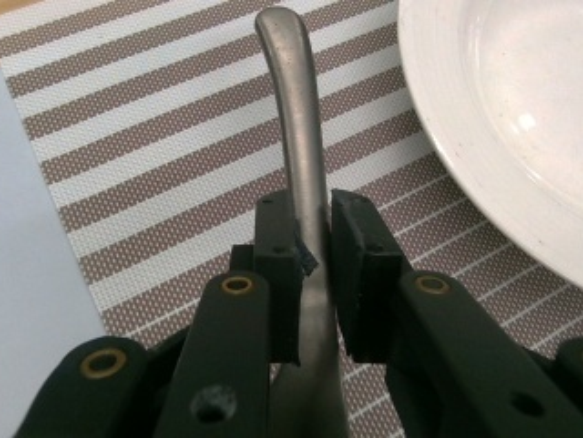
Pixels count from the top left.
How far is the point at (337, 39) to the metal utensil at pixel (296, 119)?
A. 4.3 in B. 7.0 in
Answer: A.
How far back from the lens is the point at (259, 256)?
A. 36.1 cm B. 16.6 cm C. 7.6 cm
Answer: C.
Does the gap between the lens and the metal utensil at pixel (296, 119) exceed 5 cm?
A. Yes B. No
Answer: A.
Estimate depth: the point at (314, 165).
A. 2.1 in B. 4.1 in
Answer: B.
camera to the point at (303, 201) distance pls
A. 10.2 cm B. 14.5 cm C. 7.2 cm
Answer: A.
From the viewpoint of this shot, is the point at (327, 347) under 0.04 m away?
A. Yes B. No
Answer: B.
